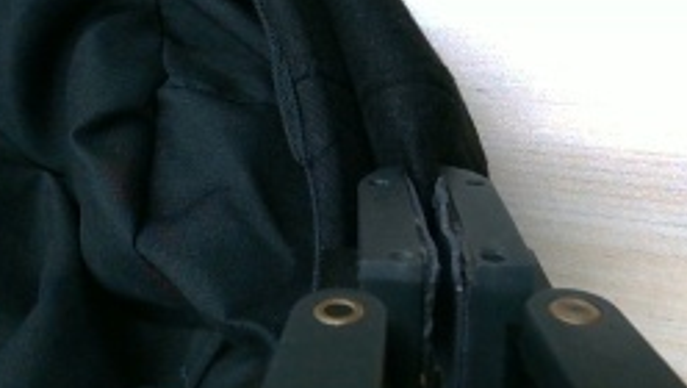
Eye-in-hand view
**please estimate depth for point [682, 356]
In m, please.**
0.145 meters

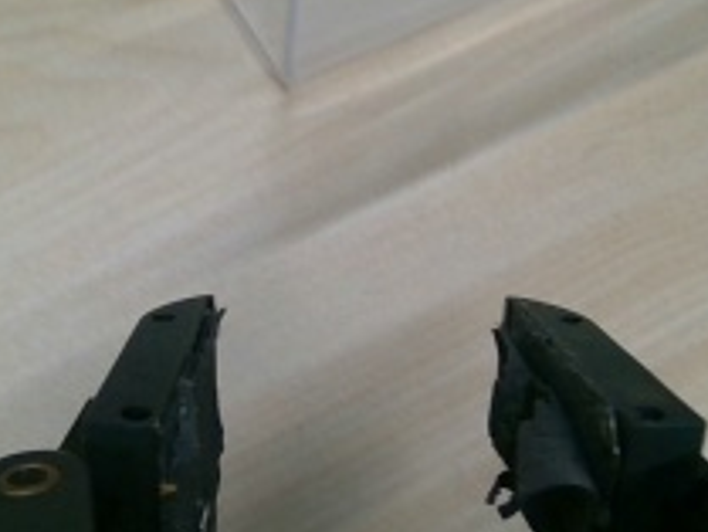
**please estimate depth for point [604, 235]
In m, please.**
0.171 meters

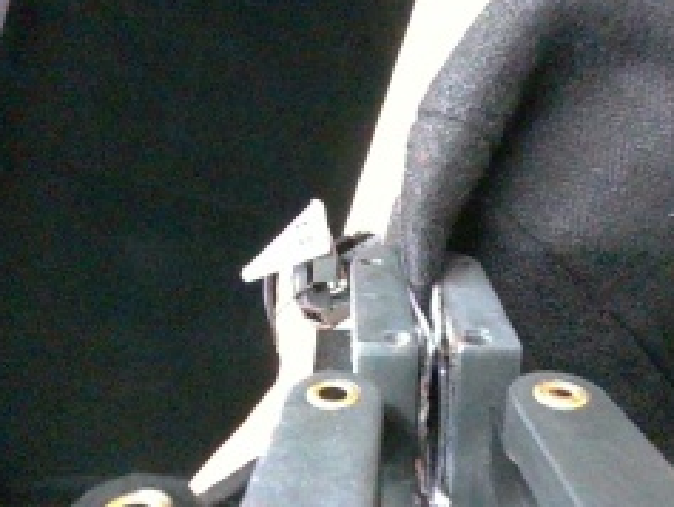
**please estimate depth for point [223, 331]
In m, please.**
1.451 meters

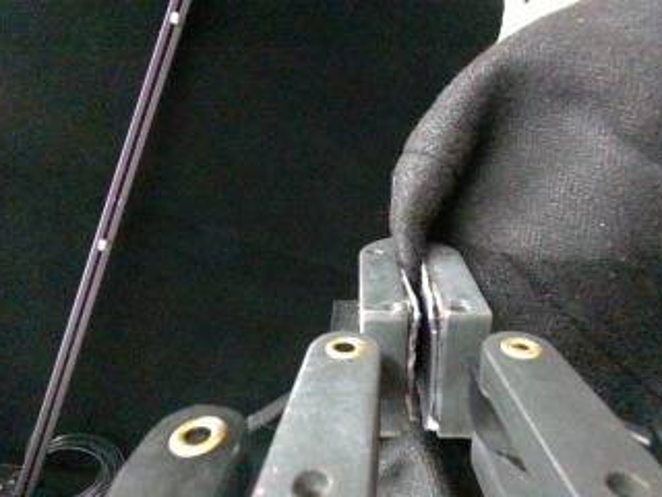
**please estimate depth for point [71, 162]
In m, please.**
1.062 meters

